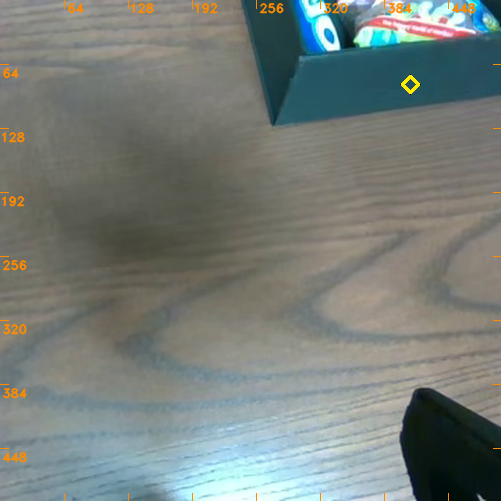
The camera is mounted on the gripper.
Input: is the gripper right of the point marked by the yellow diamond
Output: Nope.
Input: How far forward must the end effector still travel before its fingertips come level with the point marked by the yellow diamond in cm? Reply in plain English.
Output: The along-axis distance from the fingertips to the point marked by the yellow diamond works out to 26.6 cm.
